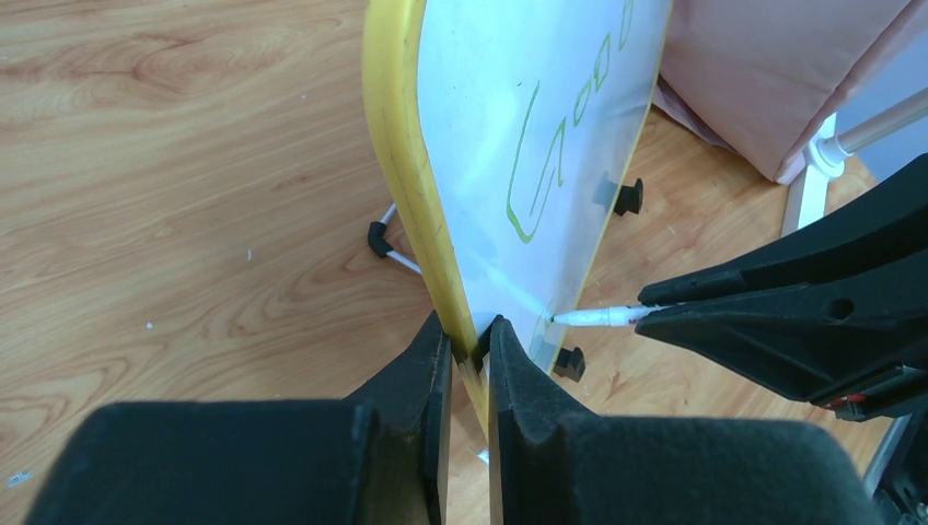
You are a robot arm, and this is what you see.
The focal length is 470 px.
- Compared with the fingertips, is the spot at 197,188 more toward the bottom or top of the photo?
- Top
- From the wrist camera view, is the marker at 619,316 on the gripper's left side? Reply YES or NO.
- NO
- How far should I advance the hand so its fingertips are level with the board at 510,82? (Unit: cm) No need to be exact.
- Approx. 2 centimetres
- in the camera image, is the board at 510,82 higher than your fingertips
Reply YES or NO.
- YES
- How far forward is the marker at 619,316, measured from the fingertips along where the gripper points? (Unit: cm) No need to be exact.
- Approx. 5 centimetres
